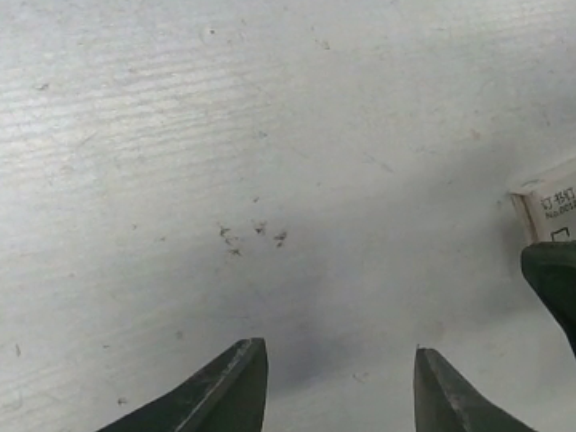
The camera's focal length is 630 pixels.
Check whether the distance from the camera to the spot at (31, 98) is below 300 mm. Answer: Yep
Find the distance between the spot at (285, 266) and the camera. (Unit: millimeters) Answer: 215 mm
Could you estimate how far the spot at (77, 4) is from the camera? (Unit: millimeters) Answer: 204 mm
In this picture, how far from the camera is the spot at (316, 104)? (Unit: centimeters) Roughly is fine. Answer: 22 cm
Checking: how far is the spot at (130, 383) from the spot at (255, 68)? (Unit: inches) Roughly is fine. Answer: 4 in
